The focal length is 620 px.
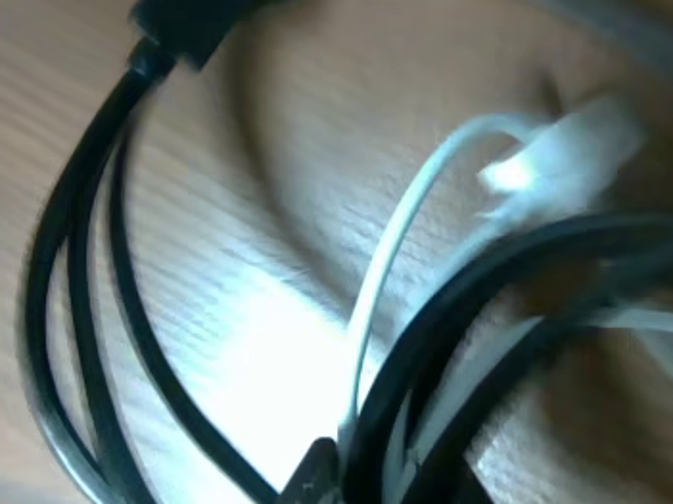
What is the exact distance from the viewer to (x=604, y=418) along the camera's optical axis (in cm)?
12.8

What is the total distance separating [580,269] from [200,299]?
0.289 ft

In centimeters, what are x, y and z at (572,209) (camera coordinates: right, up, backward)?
(4.6, 0.8, -12.0)

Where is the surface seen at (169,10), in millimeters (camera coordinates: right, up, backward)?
(-34, 50, -131)

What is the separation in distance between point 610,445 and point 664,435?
0.036 ft

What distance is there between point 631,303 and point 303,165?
7.5cm

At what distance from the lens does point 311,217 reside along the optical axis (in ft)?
0.47

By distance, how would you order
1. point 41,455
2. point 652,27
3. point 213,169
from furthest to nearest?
point 41,455 > point 213,169 > point 652,27

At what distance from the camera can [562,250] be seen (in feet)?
0.39

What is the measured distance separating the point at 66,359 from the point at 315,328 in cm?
6.9

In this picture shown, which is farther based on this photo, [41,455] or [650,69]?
[41,455]

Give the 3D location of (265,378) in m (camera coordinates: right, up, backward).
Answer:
(-0.017, -0.031, -0.152)

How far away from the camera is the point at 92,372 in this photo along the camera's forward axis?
0.16 meters

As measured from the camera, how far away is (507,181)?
12.5 centimetres

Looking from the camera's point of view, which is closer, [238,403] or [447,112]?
[447,112]

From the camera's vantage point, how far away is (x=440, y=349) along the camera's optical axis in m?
0.11

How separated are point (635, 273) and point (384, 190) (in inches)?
2.12

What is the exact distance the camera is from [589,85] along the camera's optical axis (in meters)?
0.12

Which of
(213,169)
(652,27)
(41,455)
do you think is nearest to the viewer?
(652,27)

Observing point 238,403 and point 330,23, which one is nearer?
point 330,23

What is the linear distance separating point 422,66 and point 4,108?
107 millimetres

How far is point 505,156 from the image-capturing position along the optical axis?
126 millimetres

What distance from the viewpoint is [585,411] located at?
12.9cm
